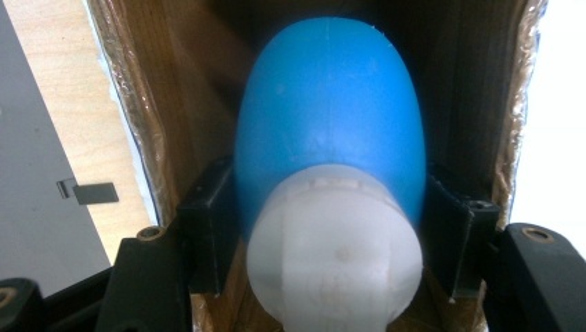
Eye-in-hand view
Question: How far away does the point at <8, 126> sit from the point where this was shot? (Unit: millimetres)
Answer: approximately 1028 millimetres

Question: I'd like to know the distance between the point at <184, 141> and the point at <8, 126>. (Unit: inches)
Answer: approximately 53.0 inches

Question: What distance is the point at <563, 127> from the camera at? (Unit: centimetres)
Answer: approximately 22.6 centimetres

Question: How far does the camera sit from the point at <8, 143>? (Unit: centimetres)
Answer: approximately 105.0 centimetres

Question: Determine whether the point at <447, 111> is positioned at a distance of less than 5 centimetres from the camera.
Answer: no

